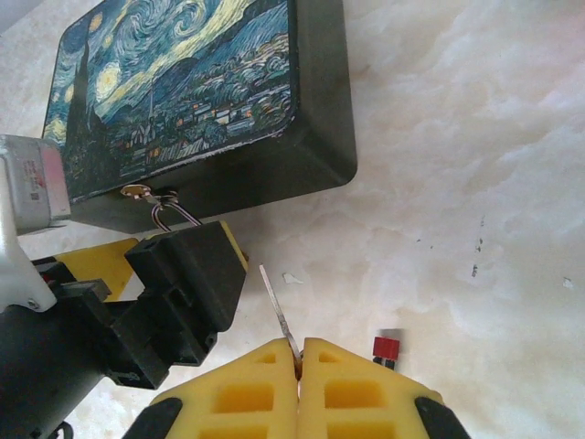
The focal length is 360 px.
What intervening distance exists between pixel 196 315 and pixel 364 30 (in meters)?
0.227

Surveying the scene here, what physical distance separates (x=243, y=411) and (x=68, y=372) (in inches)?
4.89

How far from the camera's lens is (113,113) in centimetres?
24.7

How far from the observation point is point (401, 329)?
0.661 feet

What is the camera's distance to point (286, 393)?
6.5 cm

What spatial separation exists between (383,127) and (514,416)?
17.4 centimetres

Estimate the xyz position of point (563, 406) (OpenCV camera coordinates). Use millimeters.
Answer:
(121, 82, 159)

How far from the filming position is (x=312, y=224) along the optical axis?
0.246 m

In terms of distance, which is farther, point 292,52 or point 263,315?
point 263,315

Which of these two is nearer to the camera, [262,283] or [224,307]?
[224,307]

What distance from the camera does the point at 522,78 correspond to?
0.199 meters

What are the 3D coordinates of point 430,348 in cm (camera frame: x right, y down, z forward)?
(7.4, 6.7, 19.2)

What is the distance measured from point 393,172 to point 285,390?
0.183 m

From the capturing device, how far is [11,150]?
6.12 inches

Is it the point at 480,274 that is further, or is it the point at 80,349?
the point at 480,274

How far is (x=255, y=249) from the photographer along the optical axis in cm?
26.6

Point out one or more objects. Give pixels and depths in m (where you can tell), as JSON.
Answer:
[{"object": "painted box", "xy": [184, 91], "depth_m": 0.211}, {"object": "key", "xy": [278, 311]}, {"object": "small red plug", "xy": [386, 347], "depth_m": 0.195}]

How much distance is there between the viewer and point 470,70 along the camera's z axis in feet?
0.705
